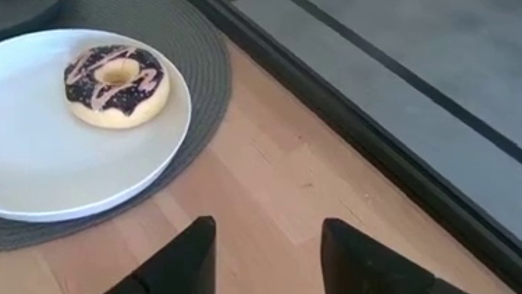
> How far ahead of the fingertips, in the direction they point, is the chocolate-iced donut?
around 26.2 centimeters
> I need to line up with the chocolate-iced donut. How far sideways?
left by 10.3 centimeters
> To aim straight at the chocolate-iced donut, how far up or down in the end effector's frame should the gripper travel?
up by 0.2 centimeters
> What's the sideways correction so the jaws line up with the white plate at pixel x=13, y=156?
left by 16.8 centimeters
> What is the depth gap between the gripper fingertips and the white plate, along the approach direction only?
around 21.1 centimeters
